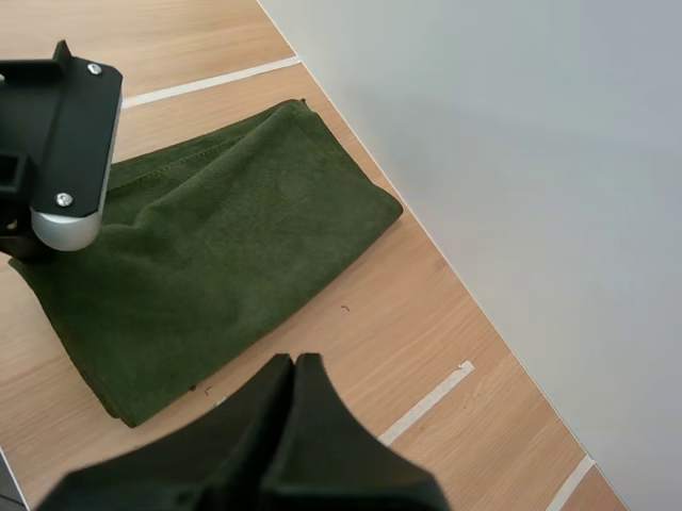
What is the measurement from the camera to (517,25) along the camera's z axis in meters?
0.315

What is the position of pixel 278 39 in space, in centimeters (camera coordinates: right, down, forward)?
(-9.1, -29.9, 55.9)

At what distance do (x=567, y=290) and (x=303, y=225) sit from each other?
10.64 inches

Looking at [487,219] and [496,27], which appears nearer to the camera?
[496,27]

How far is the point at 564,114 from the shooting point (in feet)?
1.045

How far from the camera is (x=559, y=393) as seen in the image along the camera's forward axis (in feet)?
1.493

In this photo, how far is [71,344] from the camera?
335 millimetres

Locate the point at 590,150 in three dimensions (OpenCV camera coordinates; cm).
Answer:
(18.9, -8.4, 31.6)

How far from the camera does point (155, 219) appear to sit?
1.277 feet

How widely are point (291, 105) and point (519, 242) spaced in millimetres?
305

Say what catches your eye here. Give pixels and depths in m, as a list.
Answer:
- towel [213,256]: 0.396 m

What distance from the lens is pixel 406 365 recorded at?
43.4cm

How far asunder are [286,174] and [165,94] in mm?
167

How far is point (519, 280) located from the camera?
1.413 ft

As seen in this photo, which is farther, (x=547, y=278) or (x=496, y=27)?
(x=547, y=278)

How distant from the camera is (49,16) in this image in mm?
458

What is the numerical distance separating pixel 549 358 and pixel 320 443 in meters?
0.448
